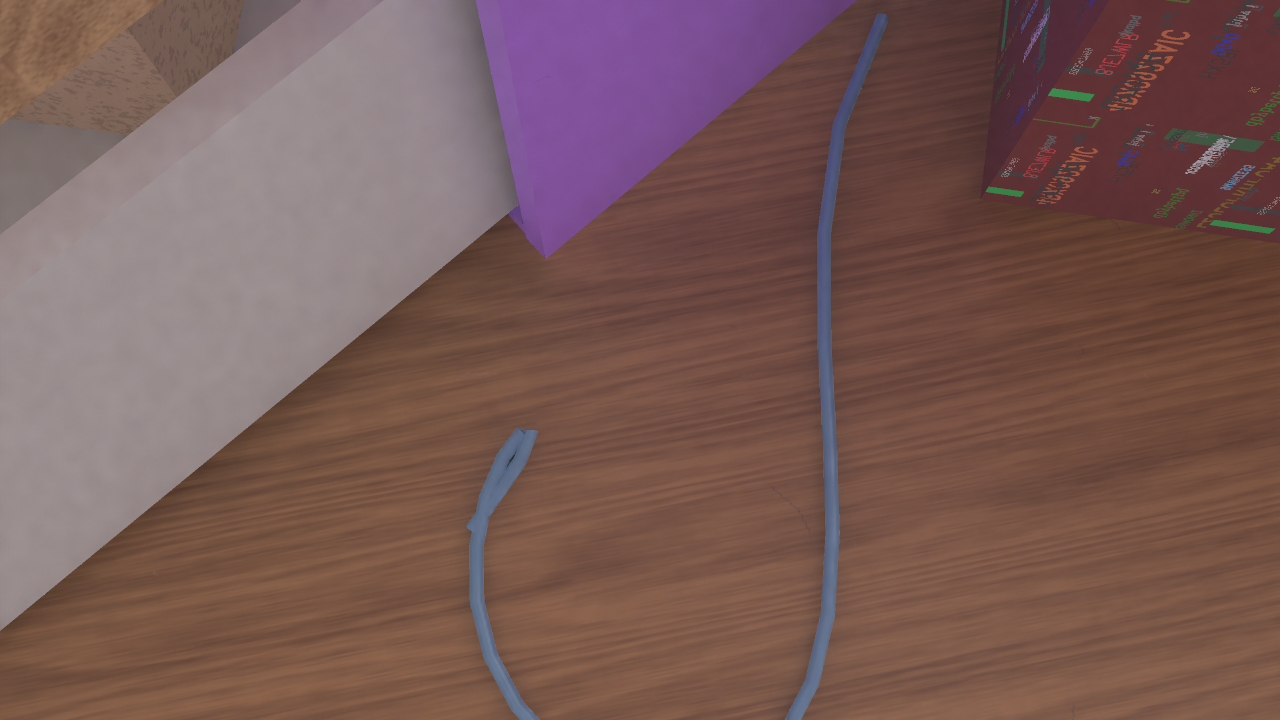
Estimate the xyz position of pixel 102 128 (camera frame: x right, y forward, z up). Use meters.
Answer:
(-0.121, 0.362, 0.052)

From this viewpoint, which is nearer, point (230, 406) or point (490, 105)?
point (490, 105)

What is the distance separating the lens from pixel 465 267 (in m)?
0.368

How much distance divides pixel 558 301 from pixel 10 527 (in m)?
0.127

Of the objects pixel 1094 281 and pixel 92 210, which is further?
pixel 1094 281

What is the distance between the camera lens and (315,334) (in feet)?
1.103

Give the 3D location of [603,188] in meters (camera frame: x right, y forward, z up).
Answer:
(-0.008, 0.357, 0.038)

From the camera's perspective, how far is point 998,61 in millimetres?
375

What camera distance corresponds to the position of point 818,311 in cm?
36.3

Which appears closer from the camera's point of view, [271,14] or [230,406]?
[230,406]

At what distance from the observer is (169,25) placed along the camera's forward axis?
12.77 inches

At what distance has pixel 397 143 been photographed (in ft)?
0.942

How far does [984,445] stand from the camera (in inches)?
14.13

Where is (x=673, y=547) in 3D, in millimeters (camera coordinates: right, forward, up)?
(7, 354, -41)

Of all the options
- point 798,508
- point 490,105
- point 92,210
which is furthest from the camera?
point 798,508

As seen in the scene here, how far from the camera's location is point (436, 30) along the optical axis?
0.262 meters

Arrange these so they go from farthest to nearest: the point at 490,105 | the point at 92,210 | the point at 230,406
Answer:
the point at 230,406
the point at 490,105
the point at 92,210

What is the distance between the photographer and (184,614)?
0.350 m

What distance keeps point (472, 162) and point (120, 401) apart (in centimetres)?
8.3

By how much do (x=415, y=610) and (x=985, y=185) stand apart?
0.160 m

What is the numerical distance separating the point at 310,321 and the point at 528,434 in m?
0.057

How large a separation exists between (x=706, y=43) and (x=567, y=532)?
0.361 ft

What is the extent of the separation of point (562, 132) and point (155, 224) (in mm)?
88
